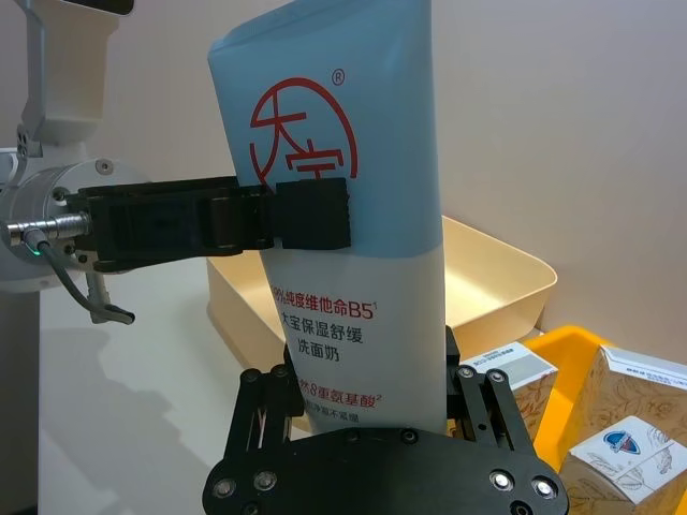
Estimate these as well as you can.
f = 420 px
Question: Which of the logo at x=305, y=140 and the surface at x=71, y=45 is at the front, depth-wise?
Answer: the logo at x=305, y=140

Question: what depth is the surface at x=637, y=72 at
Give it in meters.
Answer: approx. 0.385 m

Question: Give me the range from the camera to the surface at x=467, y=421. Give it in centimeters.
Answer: approx. 13.4 cm

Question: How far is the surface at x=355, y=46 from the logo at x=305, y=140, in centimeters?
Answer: approx. 2.5 cm

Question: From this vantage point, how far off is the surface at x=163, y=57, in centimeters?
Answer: approx. 61.5 cm

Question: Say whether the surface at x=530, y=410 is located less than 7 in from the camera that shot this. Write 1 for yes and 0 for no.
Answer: 0

